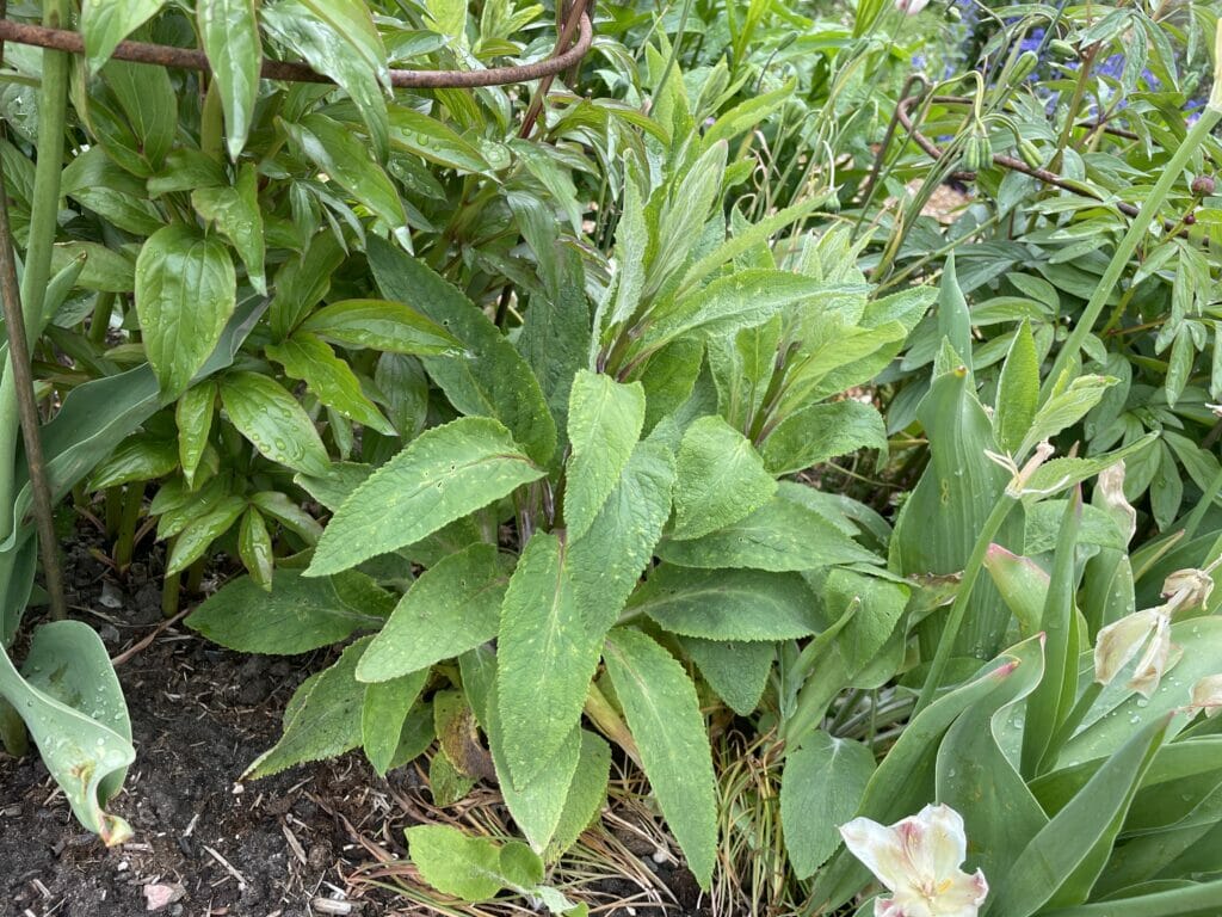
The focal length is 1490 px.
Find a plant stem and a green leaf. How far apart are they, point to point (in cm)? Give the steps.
Plant stem: pixel (962, 601), depth ≈ 83.3 cm
Green leaf: pixel (575, 609), depth ≈ 87.6 cm
Difference in the image plane ≈ 21.8 cm
Depth difference = 87.6 − 83.3 = 4.3 cm
Total distance = √(difference in the image plane² + depth difference²) = √(21.8² + 4.3²) = 22.2 cm
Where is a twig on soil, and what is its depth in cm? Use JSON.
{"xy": [148, 639], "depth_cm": 103.7}
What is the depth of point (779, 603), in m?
0.978
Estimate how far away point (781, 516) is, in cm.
97.9
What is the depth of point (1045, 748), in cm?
85.5
